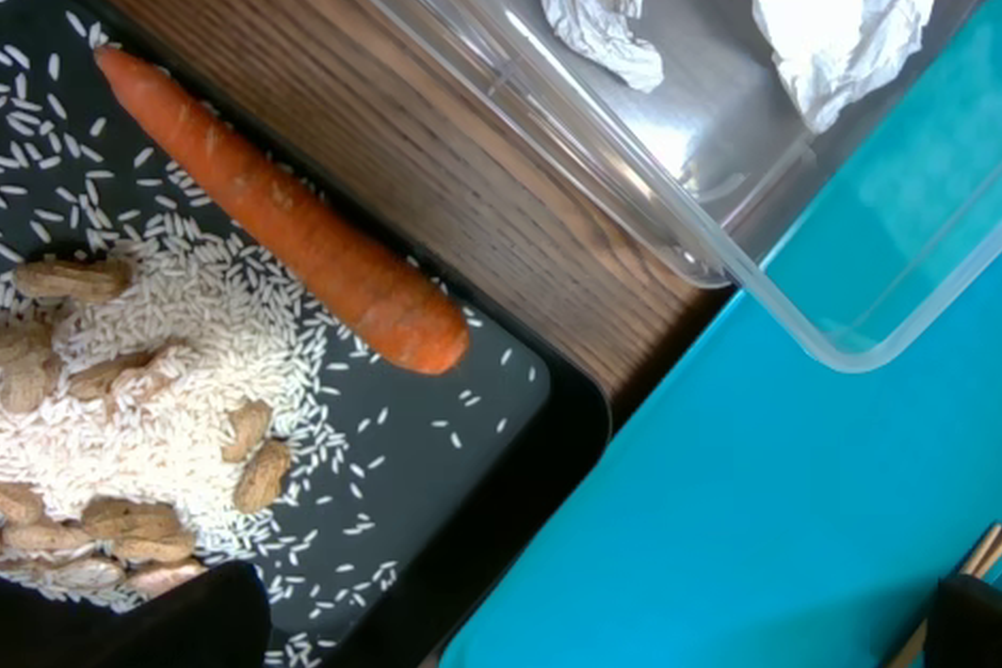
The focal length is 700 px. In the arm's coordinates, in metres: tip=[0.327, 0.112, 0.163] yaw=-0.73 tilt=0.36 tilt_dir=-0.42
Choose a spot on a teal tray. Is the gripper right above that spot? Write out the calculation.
Teal tray: pixel (698, 611)
Where the gripper would land: (446, 315)
Offset right in the picture ≈ 0.116 m
Offset up in the picture ≈ -0.170 m
Picture right, in the arm's axes = (cos(yaw), sin(yaw)) = (cos(-0.73), sin(-0.73)) = (0.745, -0.667)
Picture up, in the arm's axes = (-sin(yaw), cos(yaw)) = (0.667, 0.745)
Move = offset right × picture right + offset up × picture up = 0.116 × (0.745, -0.667) + (-0.170) × (0.667, 0.745) = (-0.027, -0.204) m
Goal = tip + move = (0.327, 0.112) + (-0.027, -0.204) = (0.300, -0.092) m
Length of the move = √((-0.027)² + (-0.204)²) = 0.206 m
Lined up (within 0.02 m)? 0.206 ≥ 0.02, so no
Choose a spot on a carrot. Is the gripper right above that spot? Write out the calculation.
Carrot: pixel (372, 289)
Where the gripper would land: (446, 315)
Offset right in the picture ≈ -0.021 m
Offset up in the picture ≈ 0.010 m
Picture right, in the arm's axes = (cos(yaw), sin(yaw)) = (cos(-0.73), sin(-0.73)) = (0.745, -0.667)
Picture up, in the arm's axes = (-sin(yaw), cos(yaw)) = (0.667, 0.745)
Move = offset right × picture right + offset up × picture up = -0.021 × (0.745, -0.667) + 0.010 × (0.667, 0.745) = (-0.009, 0.021) m
Goal = tip + move = (0.327, 0.112) + (-0.009, 0.021) = (0.318, 0.133) m
Length of the move = √((-0.009)² + 0.021²) = 0.023 m
Lined up (within 0.02 m)? 0.023 ≥ 0.02, so no
